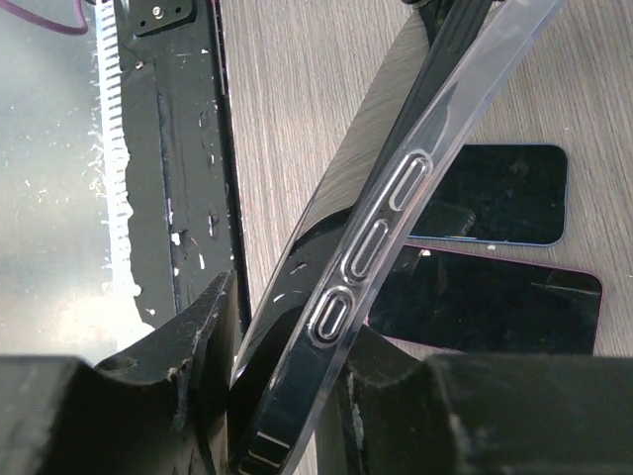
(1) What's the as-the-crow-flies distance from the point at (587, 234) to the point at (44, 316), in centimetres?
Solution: 47.7
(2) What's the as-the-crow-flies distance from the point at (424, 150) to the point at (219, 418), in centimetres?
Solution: 7.2
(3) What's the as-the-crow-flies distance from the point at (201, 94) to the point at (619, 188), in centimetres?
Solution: 33.6
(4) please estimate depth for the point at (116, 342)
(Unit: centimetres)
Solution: 38.5
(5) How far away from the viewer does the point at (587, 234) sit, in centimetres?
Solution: 30.3
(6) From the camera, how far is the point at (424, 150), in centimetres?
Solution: 8.8
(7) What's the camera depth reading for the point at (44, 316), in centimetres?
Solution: 40.9
